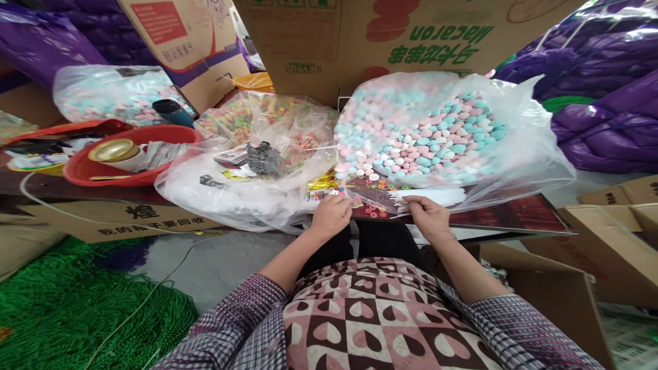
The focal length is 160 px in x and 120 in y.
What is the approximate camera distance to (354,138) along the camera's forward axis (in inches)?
17.46

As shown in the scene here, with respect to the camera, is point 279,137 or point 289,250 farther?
point 279,137

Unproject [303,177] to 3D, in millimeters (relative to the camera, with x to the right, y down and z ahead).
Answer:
(-52, -21, 361)

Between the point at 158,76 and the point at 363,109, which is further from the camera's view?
the point at 158,76

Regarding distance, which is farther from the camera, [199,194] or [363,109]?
[363,109]

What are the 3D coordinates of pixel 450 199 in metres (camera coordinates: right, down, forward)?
(0.305, 0.046, 0.398)

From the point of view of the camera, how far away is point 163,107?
1.661ft

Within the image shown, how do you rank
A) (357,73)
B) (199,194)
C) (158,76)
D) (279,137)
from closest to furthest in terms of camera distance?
1. (199,194)
2. (279,137)
3. (357,73)
4. (158,76)

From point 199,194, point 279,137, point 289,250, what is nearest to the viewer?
point 289,250

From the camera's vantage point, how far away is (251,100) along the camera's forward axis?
20.18 inches

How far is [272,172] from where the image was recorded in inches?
15.67

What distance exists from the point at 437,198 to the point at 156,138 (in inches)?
33.93

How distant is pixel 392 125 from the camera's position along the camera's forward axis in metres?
0.40

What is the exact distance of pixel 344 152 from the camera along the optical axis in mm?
462

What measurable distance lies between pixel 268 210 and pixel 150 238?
1.19 meters

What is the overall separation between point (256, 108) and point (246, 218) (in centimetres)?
45.0

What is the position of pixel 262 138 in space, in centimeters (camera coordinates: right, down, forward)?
(-20.5, -19.8, 51.4)

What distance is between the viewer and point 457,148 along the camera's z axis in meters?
0.38

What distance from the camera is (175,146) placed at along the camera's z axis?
1.599 ft

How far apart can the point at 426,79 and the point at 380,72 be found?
0.532 ft

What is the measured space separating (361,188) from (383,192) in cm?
5.8

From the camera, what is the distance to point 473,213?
382mm

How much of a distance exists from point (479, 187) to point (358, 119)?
37.0cm
